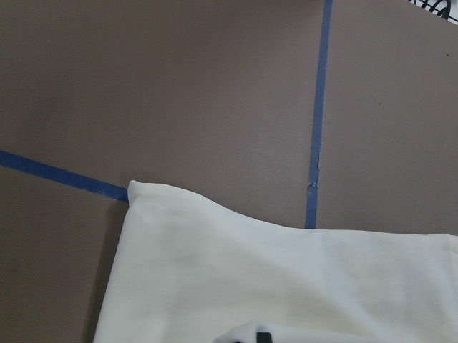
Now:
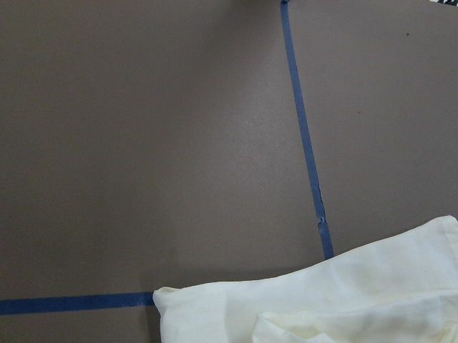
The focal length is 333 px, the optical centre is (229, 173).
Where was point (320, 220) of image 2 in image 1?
[311, 183]
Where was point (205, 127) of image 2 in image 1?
[222, 63]
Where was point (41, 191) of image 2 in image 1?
[45, 62]
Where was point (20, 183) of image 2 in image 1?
[28, 48]
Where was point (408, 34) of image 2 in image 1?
[449, 54]
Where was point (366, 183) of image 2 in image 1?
[368, 166]
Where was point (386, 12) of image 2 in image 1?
[432, 29]
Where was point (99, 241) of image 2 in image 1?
[83, 123]
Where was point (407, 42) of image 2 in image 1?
[446, 60]
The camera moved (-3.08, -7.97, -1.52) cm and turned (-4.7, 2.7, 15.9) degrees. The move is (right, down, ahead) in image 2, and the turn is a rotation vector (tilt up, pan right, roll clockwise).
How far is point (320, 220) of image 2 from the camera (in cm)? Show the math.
Same point in image 1: (311, 183)
Lens distortion: small
Without the rotation = (311, 183) rotated by (4.7, -2.7, -15.9) degrees = (291, 135)
Disparity in y = 135 − 220 = -85 px
Pixels from centre = 135 − 173 = -38 px
Depth = (focal length × move down − pixels from centre × move ahead) / disparity = (333 × (-7.97) − (-38) × (-1.52)) / (-85) = (-2654.01 − 57.76) / (-85) = -2711.77 / (-85) = 31.9 cm
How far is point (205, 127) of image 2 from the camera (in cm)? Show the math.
Same point in image 1: (222, 63)
Lens distortion: small
Without the rotation = (222, 63) rotated by (4.7, -2.7, -15.9) degrees = (171, 40)
Disparity in y = 40 − 127 = -87 px
Pixels from centre = 40 − 173 = -133 px
Depth = (focal length × move down − pixels from centre × move ahead) / disparity = (333 × (-7.97) − (-133) × (-1.52)) / (-87) = (-2654.01 − 202.16) / (-87) = -2856.17 / (-87) = 32.8 cm
